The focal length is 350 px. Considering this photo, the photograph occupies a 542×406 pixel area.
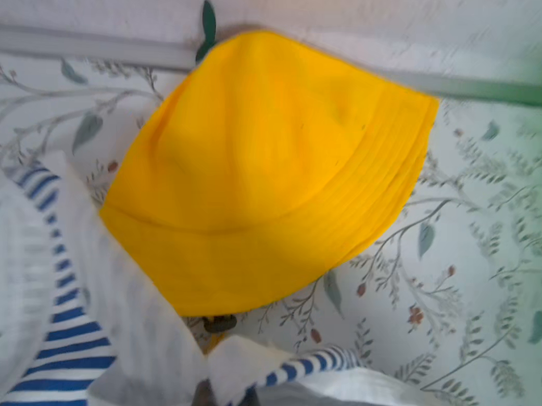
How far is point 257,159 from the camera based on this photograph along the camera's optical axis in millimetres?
242

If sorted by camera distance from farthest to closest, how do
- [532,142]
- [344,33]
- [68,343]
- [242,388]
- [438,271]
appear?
[532,142] > [344,33] > [438,271] > [68,343] > [242,388]

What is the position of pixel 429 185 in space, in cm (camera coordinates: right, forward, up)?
(12.8, 30.2, 1.3)

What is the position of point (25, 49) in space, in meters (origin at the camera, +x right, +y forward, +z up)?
(-0.184, 0.243, 0.108)

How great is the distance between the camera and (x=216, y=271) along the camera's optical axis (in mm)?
222

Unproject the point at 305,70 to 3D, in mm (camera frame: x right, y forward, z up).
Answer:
(26, 279, 98)

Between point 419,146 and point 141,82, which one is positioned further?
point 419,146

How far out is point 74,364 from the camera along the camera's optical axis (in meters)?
0.171

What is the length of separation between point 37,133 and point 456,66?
0.369m

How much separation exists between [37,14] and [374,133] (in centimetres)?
27.9

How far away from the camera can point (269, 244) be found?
235 millimetres

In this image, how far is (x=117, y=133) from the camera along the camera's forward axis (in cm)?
24.5

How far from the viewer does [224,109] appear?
0.821 ft

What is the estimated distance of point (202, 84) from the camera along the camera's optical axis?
0.842 feet

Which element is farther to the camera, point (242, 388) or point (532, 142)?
point (532, 142)

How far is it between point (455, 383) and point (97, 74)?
0.336 meters

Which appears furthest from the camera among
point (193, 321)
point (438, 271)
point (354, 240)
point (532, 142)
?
point (532, 142)

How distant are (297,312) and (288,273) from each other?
2.9 cm

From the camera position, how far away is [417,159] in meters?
0.294

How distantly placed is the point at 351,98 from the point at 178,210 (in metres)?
0.162

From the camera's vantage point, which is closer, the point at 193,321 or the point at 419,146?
the point at 193,321

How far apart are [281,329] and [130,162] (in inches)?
5.90

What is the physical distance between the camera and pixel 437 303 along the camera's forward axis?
0.902ft
